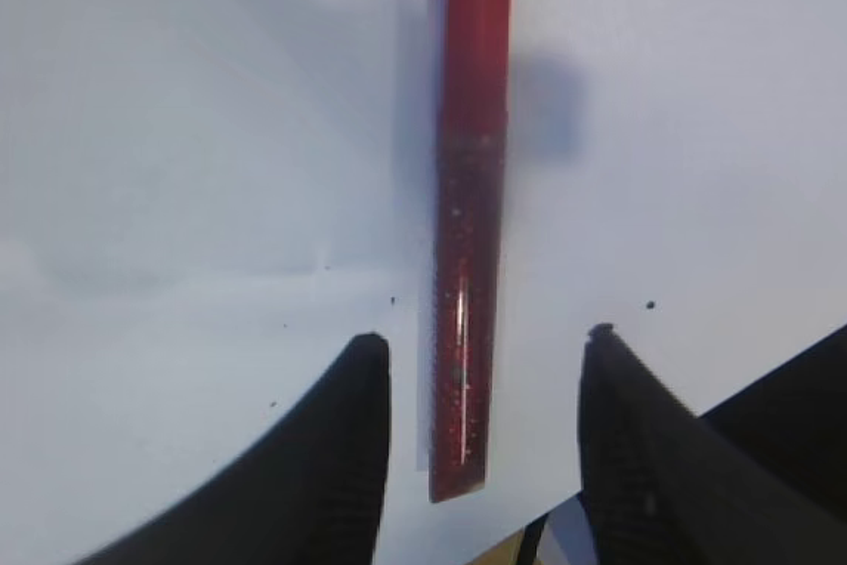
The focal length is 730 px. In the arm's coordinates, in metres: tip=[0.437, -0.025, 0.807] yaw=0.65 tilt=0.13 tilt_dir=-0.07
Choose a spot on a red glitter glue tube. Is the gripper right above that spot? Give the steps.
Red glitter glue tube: pixel (467, 218)
Going straight down, the gripper lands at: (470, 279)
Error right in the picture ≈ -0.001 m
Error up in the picture ≈ 0.014 m
Picture right, in the arm's axes = (cos(yaw), sin(yaw)) = (cos(0.65), sin(0.65)) = (0.796, 0.605)
Picture up, in the arm's axes = (-sin(yaw), cos(yaw)) = (-0.605, 0.796)
Move = error right · picture right + error up · picture up = -0.001 · (0.796, 0.605) + 0.014 · (-0.605, 0.796) = (-0.009, 0.011) m
New position = tip + move = (0.437, -0.025) + (-0.009, 0.011) = (0.428, -0.014) m
Distance to move = √((-0.009)² + 0.011²) = 0.014 m
Lined up (within 0.02 m)? 0.014 < 0.02, so yes
